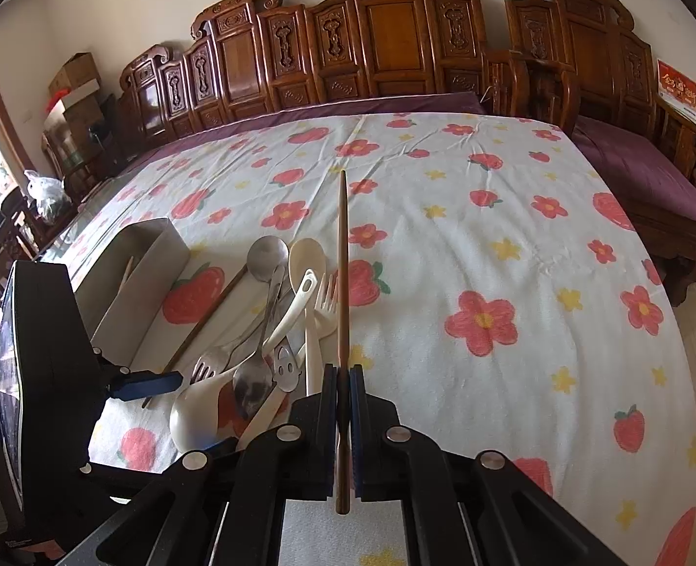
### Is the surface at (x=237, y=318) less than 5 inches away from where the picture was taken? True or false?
false

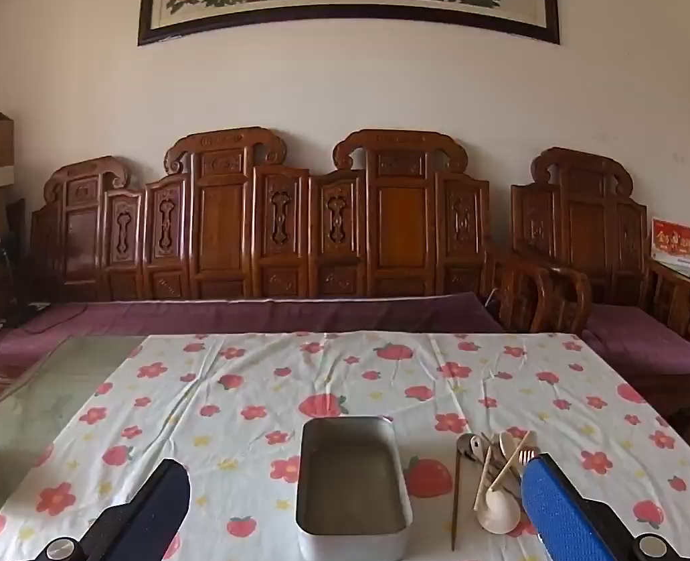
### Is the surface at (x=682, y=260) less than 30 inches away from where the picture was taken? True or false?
false

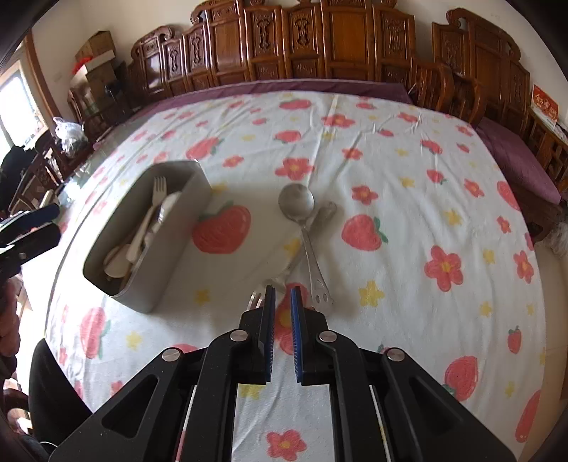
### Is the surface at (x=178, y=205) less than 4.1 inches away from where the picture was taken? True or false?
false

